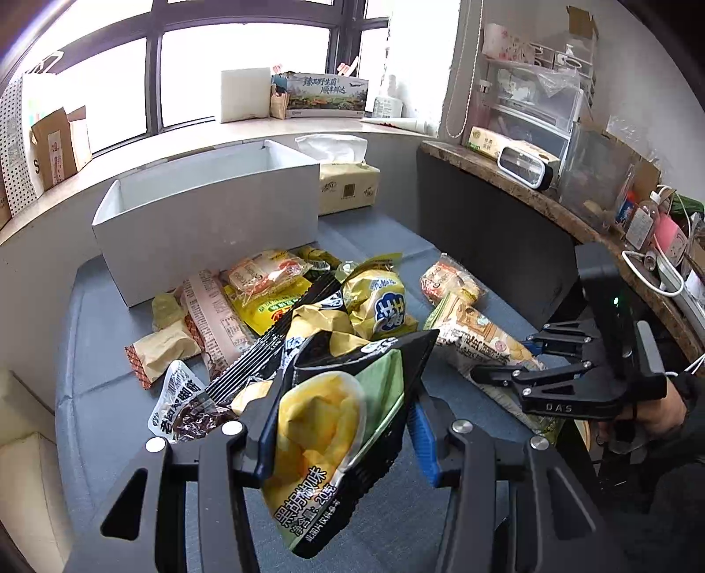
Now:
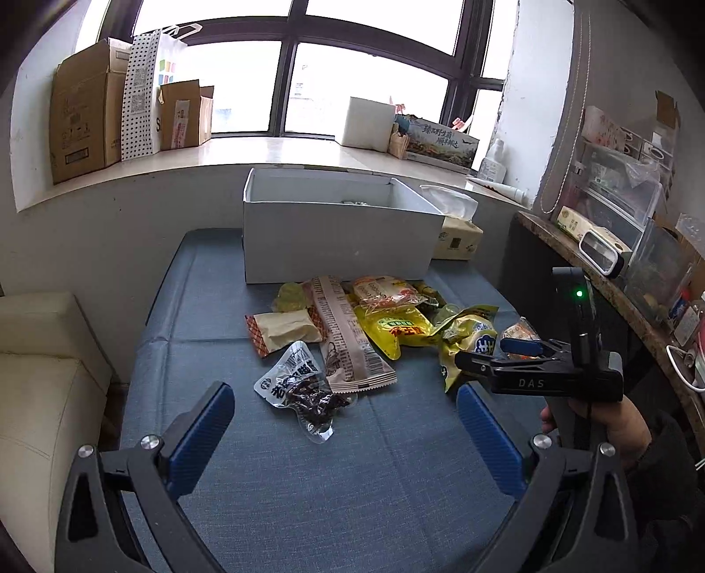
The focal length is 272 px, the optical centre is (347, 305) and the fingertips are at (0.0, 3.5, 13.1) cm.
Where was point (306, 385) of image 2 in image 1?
[188, 412]
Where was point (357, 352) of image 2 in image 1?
[235, 356]
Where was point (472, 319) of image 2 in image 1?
[366, 277]
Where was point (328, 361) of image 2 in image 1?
[211, 375]
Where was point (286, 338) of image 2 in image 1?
[164, 360]
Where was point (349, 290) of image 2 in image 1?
[227, 280]
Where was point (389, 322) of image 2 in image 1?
[270, 307]
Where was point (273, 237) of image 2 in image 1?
[133, 251]
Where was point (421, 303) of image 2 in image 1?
[308, 272]
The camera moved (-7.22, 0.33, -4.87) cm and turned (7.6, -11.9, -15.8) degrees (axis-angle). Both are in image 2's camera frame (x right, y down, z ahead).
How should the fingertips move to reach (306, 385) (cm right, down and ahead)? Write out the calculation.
Match in image 1: (188, 412)
Lens distortion: too large to triangulate
Estimated depth ≈ 23.8 cm
Right of the camera ≈ -3.8 cm
Down from the camera ≈ 7.3 cm
Offset = (right, down, depth) − fingertips = (-3.8, 7.3, 23.8) − (0.0, 3.5, 13.1) = (-3.8, 3.8, 10.7) cm
Between the fingers? no
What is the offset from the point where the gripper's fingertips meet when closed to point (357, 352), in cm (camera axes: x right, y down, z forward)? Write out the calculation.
Match in image 1: (235, 356)
Lens distortion: too large to triangulate
Estimated depth ≈ 27.4 cm
Right of the camera = (x − centre x) × depth ÷ focal length = (357 − 347) × 27.4 ÷ 272 = 1.0 cm
Down from the camera = (y − centre y) × depth ÷ focal length = (352 − 305) × 27.4 ÷ 272 = 4.7 cm
Offset = (right, down, depth) − fingertips = (1.0, 4.7, 27.4) − (0.0, 3.5, 13.1) = (1.0, 1.2, 14.3) cm
Between the fingers? no
